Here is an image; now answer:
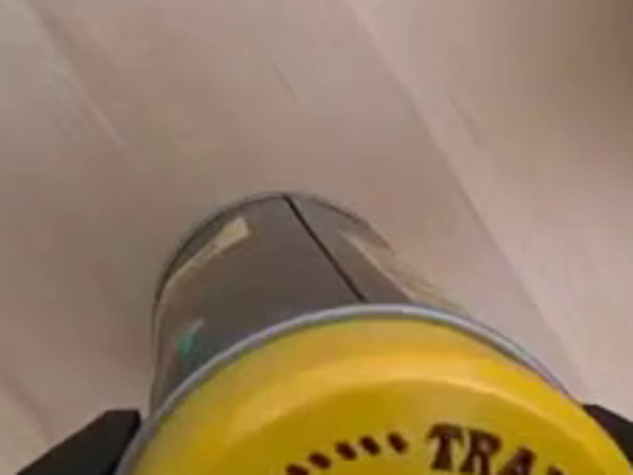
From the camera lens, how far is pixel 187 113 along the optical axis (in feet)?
0.557

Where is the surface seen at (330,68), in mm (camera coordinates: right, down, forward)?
(2, -31, 173)

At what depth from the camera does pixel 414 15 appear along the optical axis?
0.174m

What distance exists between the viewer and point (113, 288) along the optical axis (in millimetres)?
172

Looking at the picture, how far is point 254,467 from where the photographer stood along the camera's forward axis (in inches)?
2.77

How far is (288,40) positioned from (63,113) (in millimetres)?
43

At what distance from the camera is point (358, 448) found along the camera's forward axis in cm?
7.1

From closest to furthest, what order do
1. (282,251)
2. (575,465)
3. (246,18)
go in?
(575,465)
(282,251)
(246,18)

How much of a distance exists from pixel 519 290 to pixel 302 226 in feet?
0.218

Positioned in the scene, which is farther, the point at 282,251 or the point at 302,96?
the point at 302,96

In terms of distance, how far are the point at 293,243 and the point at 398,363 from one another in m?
0.054

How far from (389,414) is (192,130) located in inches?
4.29

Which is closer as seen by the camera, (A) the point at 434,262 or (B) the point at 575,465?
(B) the point at 575,465

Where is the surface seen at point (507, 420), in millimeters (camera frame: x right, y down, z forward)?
(15, 15, 72)

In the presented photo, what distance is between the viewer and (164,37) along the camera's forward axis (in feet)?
0.547

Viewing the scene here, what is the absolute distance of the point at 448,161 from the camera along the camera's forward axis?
0.591 ft

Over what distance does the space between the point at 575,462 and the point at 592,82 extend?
123 mm

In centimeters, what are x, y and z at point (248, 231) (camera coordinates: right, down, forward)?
(-1.1, -0.1, 14.4)

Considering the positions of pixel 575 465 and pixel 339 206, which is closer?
pixel 575 465

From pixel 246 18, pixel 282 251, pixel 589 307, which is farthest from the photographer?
pixel 589 307

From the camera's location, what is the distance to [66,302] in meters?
0.170

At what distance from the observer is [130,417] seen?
9.9 centimetres
